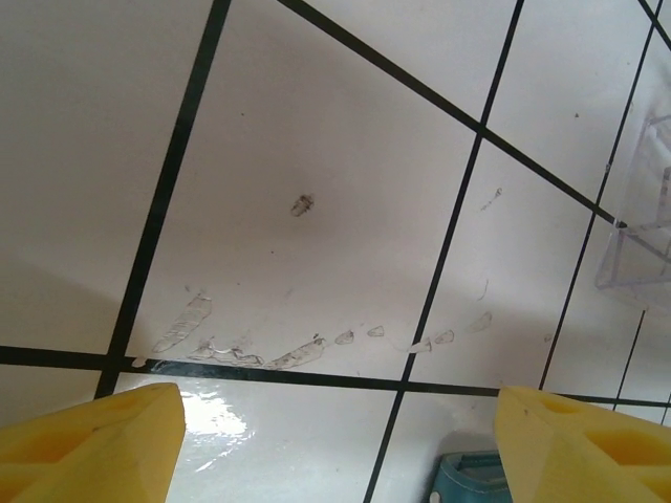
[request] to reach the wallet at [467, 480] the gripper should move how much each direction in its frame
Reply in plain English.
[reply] I'd say 0.052 m to the right, 0.083 m down and 0.039 m forward.
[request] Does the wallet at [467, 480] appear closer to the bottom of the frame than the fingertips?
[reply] Yes.
